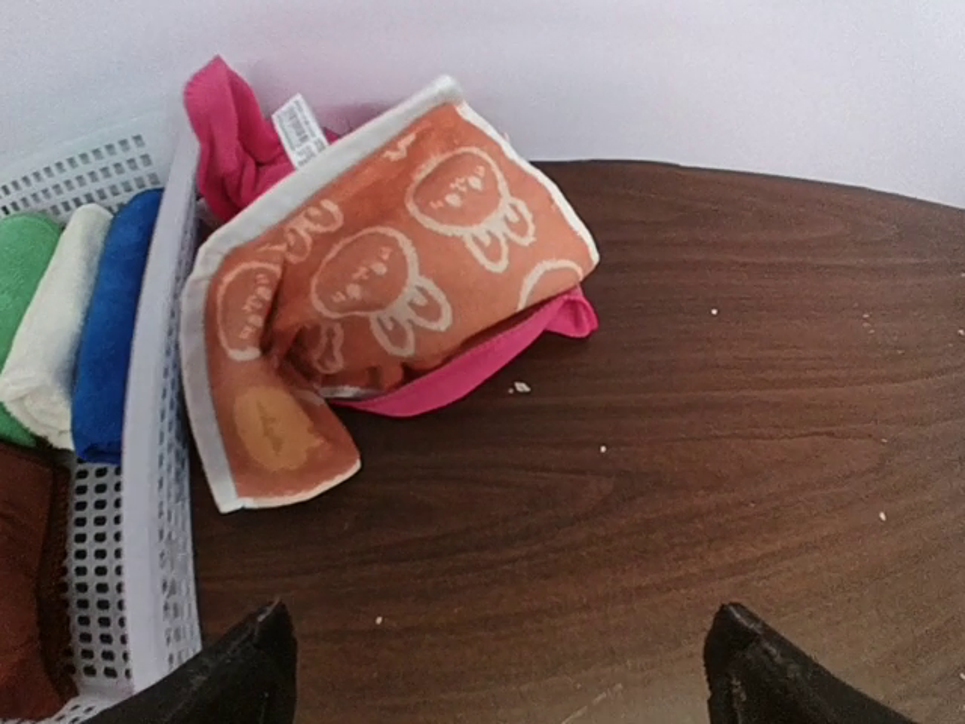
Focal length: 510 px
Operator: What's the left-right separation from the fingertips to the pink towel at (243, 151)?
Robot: 149 millimetres to the left, approximately.
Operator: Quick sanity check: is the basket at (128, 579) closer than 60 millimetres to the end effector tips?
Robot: No.
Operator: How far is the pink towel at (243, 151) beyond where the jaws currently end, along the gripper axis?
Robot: The pink towel at (243, 151): 216 millimetres.
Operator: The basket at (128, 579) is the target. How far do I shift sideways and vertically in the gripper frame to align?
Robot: Shift 120 millimetres to the left and 25 millimetres down.
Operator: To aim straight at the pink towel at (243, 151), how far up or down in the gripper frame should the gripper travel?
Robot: Should be 103 millimetres up.
